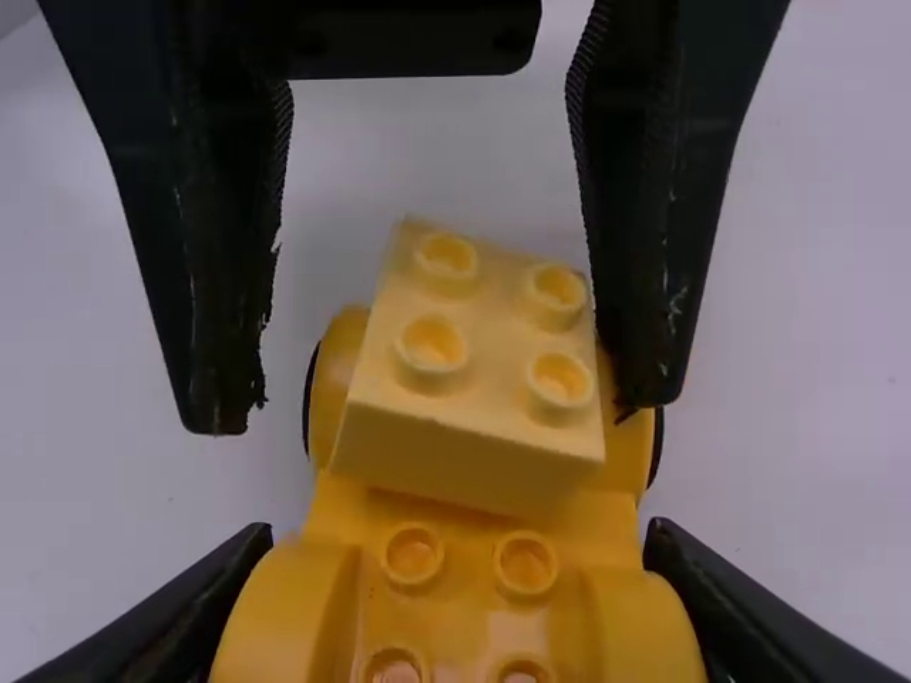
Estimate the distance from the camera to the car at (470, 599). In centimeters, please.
~7.6 cm
